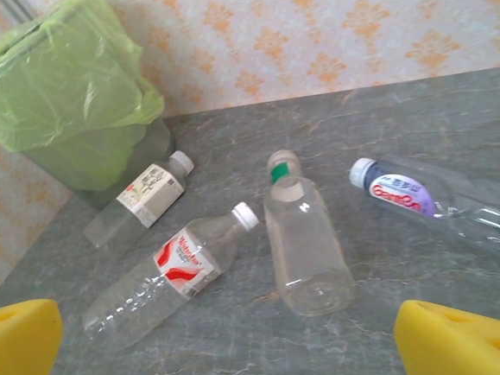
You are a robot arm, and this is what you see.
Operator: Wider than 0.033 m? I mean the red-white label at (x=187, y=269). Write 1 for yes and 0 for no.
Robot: 1
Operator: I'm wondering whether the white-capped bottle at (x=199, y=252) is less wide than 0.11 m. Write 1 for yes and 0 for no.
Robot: 1
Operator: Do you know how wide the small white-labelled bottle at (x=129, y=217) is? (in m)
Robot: ~0.071 m
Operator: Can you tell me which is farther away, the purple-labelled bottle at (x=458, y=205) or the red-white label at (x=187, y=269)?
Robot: The red-white label
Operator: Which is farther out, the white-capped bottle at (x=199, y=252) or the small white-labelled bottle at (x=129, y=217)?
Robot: The small white-labelled bottle
